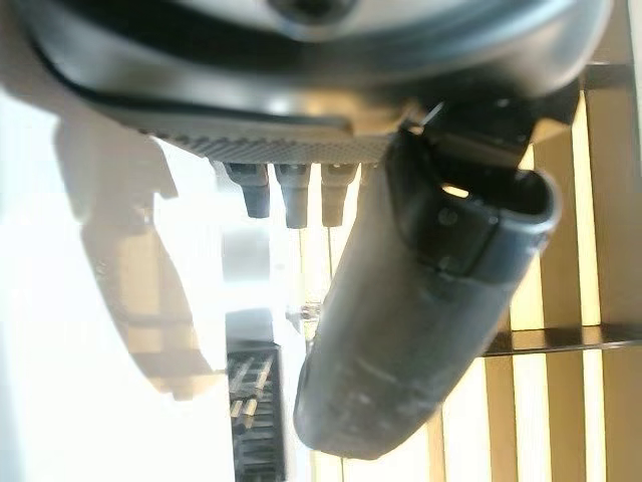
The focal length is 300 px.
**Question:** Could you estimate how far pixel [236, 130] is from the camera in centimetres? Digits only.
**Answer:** 6.1

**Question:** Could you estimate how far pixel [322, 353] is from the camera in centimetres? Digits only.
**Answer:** 7.7

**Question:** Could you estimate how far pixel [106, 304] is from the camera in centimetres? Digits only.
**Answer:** 7.3

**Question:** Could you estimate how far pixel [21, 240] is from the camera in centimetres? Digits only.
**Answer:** 5.3

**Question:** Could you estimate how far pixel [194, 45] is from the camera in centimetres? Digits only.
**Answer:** 4.5

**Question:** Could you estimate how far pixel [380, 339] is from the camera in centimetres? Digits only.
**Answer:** 6.5

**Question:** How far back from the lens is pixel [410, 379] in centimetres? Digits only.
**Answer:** 6.7

